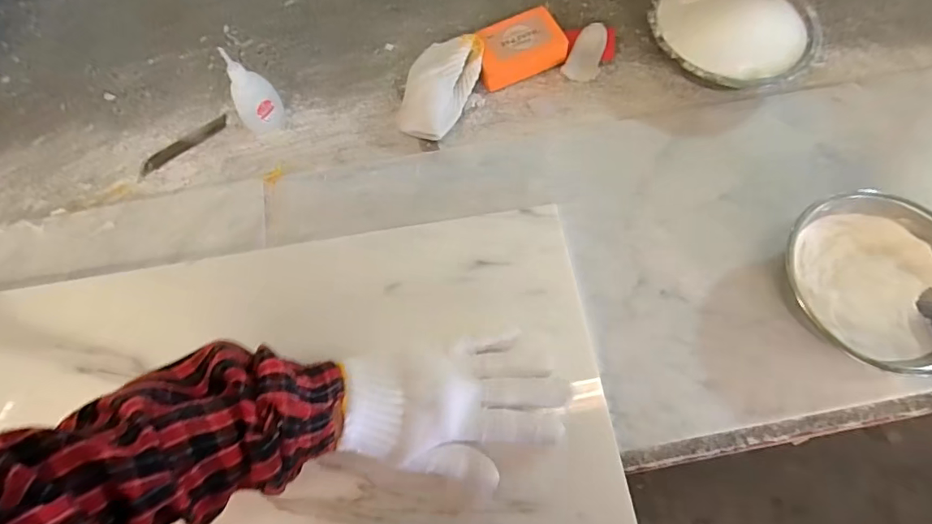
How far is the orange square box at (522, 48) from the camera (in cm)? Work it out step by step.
Edges: (481, 78), (568, 42)
True size ~ 10.2 cm
Apparent size = sqrt((568 - 481)**2 + (78 - 42)**2) = 94 px
Focal length ~ 460 px
Depth = focal length * true size / apparent size = 460 * 10.2 / 94 = 49.9 cm
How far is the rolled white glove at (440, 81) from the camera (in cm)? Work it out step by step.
Edges: (464, 34), (415, 137)
True size ~ 11.7 cm
Apparent size = sqrt((464 - 415)**2 + (137 - 34)**2) = 114 px
Depth = focal length * true size / apparent size = 460 * 11.7 / 114 = 47.2 cm
